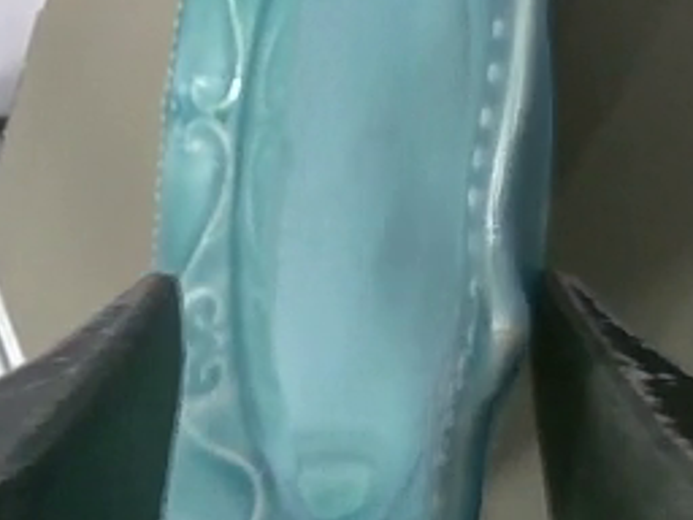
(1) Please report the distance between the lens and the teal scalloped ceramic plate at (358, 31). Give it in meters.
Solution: 0.196 m.
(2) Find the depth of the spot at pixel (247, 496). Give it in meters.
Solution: 0.212 m.
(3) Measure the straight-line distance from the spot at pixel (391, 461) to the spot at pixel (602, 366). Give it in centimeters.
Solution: 8.7 cm.
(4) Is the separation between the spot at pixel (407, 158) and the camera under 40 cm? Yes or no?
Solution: Yes.
